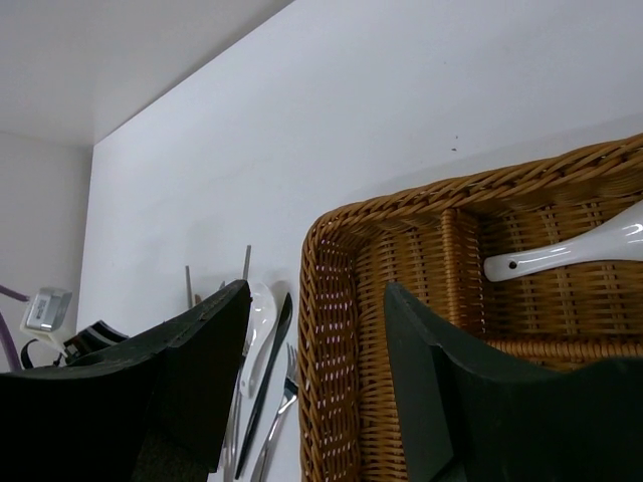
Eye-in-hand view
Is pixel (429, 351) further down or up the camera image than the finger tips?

down

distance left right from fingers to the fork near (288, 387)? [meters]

left 0.036

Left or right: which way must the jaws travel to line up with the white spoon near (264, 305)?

left

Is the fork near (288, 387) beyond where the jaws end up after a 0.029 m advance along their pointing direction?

yes

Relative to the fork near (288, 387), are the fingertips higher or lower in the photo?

higher

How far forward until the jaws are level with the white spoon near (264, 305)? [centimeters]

13.7

